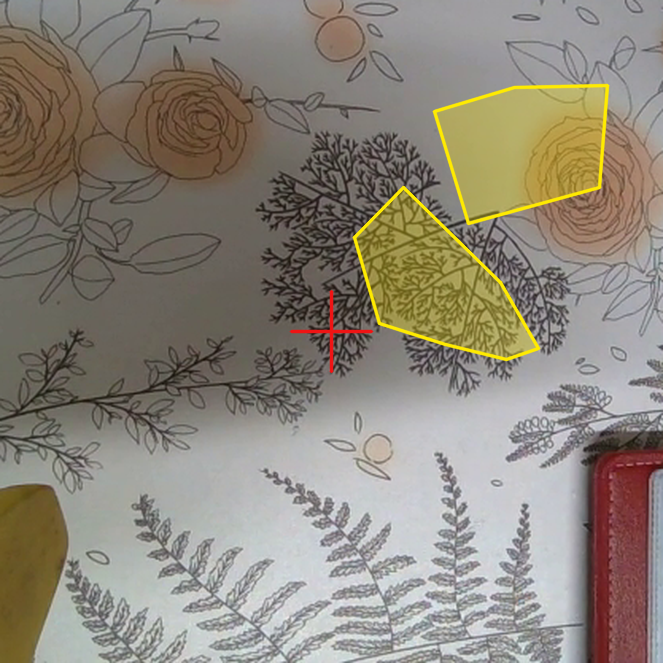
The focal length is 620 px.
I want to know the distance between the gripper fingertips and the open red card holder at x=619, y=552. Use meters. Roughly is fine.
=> 0.10
